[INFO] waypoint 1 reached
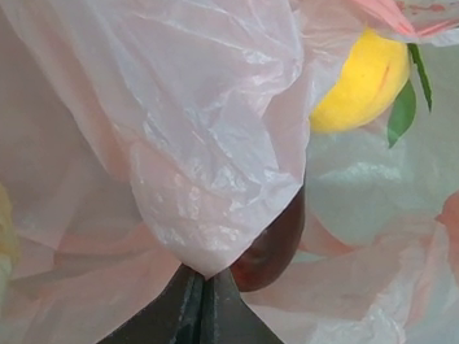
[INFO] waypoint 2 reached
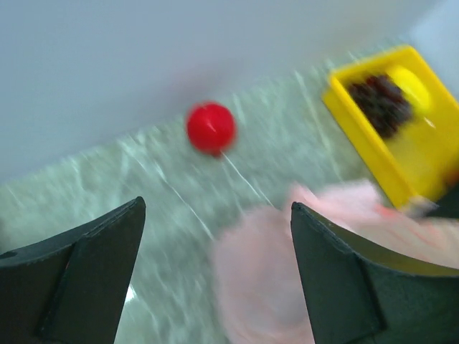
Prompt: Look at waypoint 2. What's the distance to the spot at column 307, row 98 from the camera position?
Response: 54.1 centimetres

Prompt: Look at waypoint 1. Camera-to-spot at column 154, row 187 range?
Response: 12.5 centimetres

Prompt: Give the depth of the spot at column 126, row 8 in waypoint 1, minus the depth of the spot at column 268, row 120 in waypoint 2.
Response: -36.5 centimetres

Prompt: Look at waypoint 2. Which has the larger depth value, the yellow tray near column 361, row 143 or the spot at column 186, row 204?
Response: The yellow tray near column 361, row 143

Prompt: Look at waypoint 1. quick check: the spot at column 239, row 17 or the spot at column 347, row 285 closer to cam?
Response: The spot at column 239, row 17

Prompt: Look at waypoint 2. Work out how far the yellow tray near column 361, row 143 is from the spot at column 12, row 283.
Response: 53.9 centimetres

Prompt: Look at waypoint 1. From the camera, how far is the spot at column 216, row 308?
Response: 10.1 centimetres

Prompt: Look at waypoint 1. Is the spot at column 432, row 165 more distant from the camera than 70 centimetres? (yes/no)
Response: No

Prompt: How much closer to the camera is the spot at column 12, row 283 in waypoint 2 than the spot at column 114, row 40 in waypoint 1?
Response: 7.2 centimetres

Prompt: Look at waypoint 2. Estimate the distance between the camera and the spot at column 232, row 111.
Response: 48.8 centimetres

